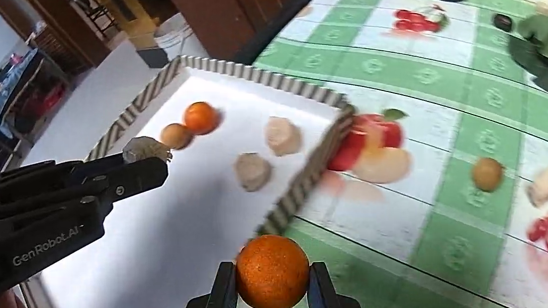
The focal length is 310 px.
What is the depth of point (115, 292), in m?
0.252
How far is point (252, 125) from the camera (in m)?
0.289
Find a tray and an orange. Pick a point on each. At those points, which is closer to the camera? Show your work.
Tray: at (128, 284), depth ≈ 25.1 cm
Orange: at (270, 266), depth ≈ 11.2 cm
Compare the depths: 11.2 < 25.1
Closer: orange
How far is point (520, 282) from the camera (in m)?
0.145
